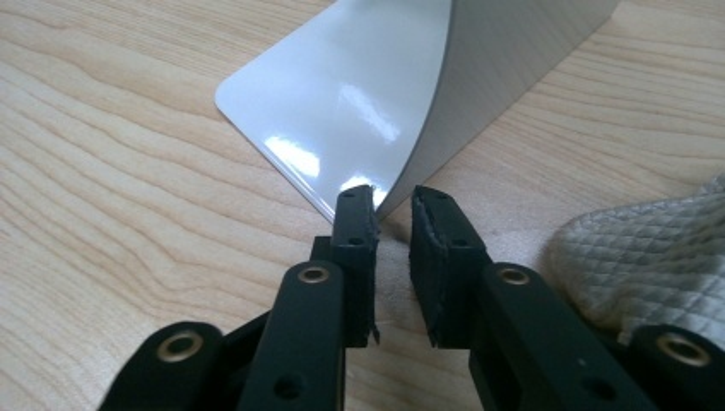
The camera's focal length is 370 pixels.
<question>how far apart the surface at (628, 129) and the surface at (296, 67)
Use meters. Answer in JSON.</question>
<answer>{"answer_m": 0.120}</answer>
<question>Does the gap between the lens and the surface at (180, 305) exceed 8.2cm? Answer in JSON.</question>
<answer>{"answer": true}</answer>
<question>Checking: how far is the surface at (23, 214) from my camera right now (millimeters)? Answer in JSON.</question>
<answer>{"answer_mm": 130}</answer>
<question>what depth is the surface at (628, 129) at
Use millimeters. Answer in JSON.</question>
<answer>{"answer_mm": 124}</answer>
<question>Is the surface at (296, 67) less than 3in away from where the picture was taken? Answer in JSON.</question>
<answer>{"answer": false}</answer>
